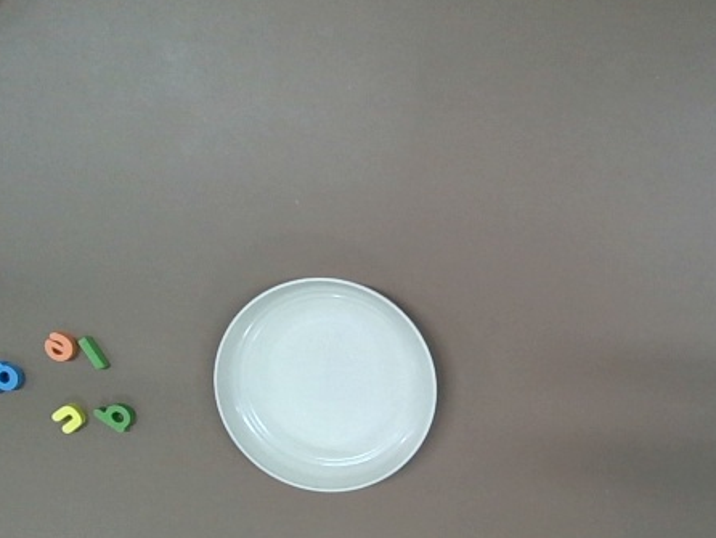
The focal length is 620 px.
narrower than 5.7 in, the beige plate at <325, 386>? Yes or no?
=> no
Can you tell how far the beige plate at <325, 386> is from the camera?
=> 57.6 cm
